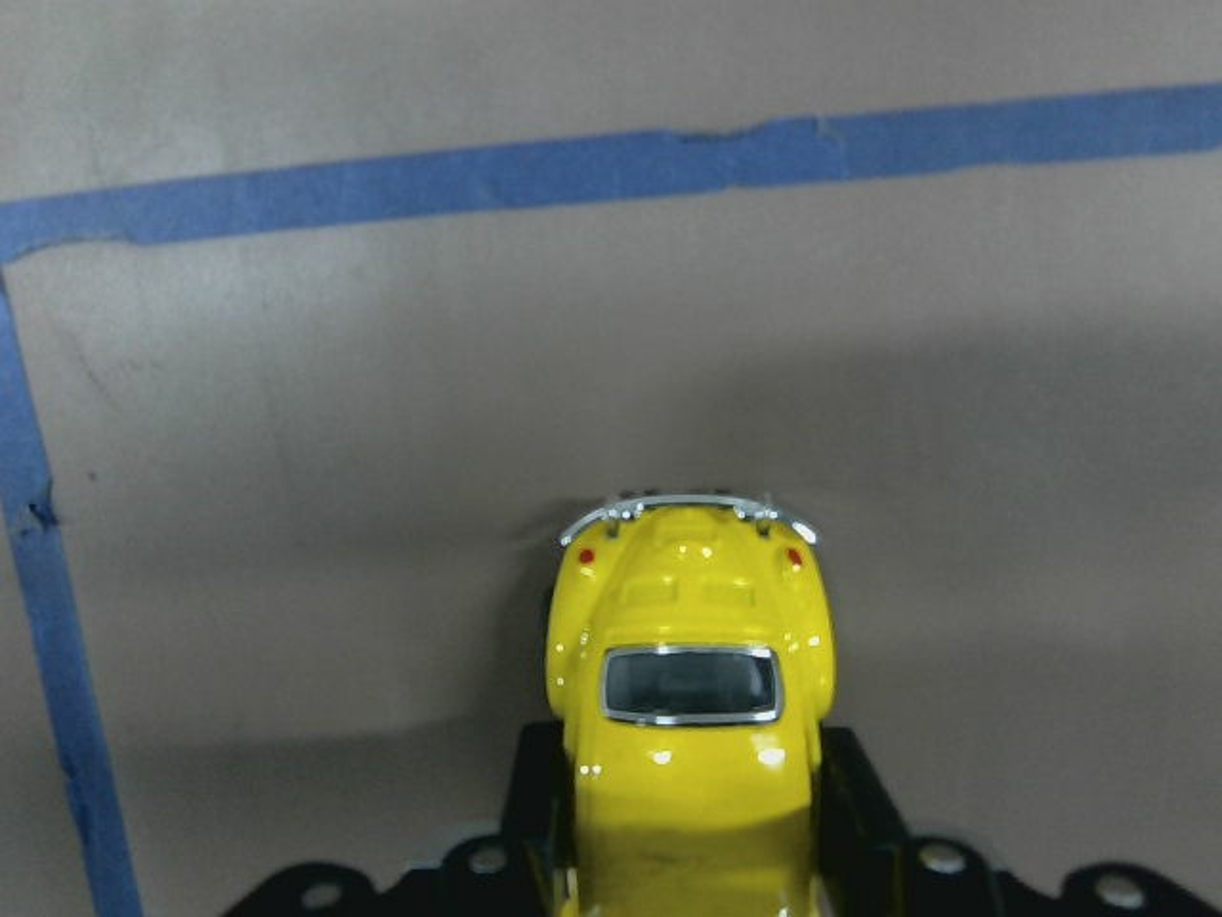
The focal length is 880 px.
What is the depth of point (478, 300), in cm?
14.9
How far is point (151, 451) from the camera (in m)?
0.16
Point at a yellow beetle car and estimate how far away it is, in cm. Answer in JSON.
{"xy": [690, 621], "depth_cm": 13.0}
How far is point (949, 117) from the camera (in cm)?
13.8
